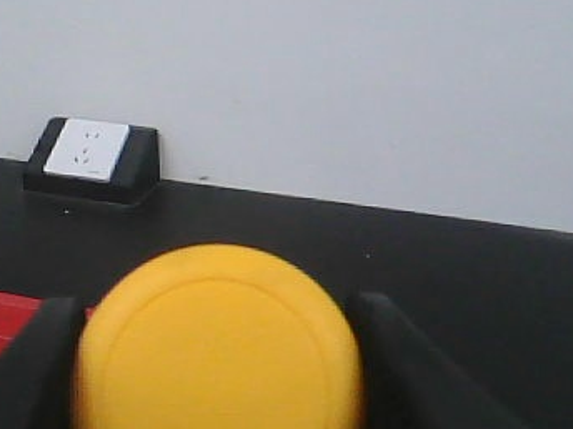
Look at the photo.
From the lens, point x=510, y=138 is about 0.923 m away.
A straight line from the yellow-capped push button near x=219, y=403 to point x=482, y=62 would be 0.849 m long.
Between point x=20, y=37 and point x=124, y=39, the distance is 0.142 m.
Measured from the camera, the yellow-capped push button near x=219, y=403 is 0.094 m away.
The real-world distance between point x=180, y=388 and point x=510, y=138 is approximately 0.875 m.
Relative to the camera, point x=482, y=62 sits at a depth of 0.894 m.
